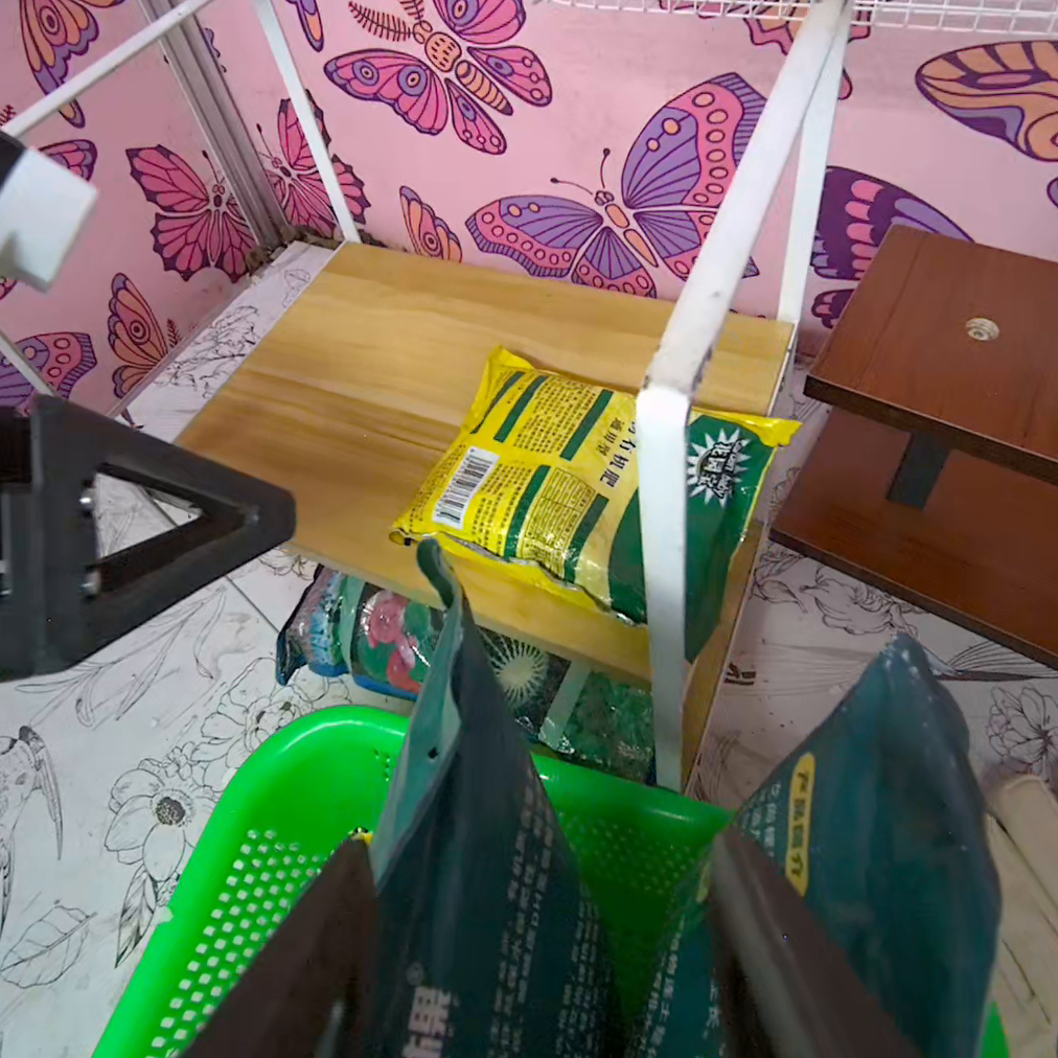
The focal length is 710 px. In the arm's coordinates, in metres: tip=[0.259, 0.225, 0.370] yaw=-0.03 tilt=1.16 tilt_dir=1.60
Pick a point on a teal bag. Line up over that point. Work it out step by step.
Teal bag: at (491, 1016)
Where the gripper would land: (623, 1017)
Error right in the picture ≈ -0.026 m
Error up in the picture ≈ -0.007 m
Picture right, in the arm's axes = (cos(yaw), sin(yaw)) = (cos(-0.03), sin(-0.03)) = (1.000, -0.030)
Picture up, in the arm's axes = (-sin(yaw), cos(yaw)) = (0.030, 1.000)
Move = error right · picture right + error up · picture up = -0.026 · (1.000, -0.030) + (-0.007) · (0.030, 1.000) = (-0.026, -0.006) m
Goal = tip + move = (0.259, 0.225) + (-0.026, -0.006) = (0.233, 0.219) m
Length of the move = √((-0.026)² + (-0.006)²) = 0.027 m
Lined up to begin with (within 0.02 m)? 0.027 ≥ 0.02, so no
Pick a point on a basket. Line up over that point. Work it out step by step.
Basket: at (309, 785)
Where the gripper would land: (623, 1017)
Error right in the picture ≈ -0.177 m
Error up in the picture ≈ 0.109 m
Picture right, in the arm's axes = (cos(yaw), sin(yaw)) = (cos(-0.03), sin(-0.03)) = (1.000, -0.030)
Picture up, in the arm's axes = (-sin(yaw), cos(yaw)) = (0.030, 1.000)
Move = error right · picture right + error up · picture up = -0.177 · (1.000, -0.030) + 0.109 · (0.030, 1.000) = (-0.174, 0.114) m
Goal = tip + move = (0.259, 0.225) + (-0.174, 0.114) = (0.085, 0.339) m
Length of the move = √((-0.174)² + 0.114²) = 0.208 m
Lined up to begin with (within 0.02 m)? 0.208 ≥ 0.02, so no
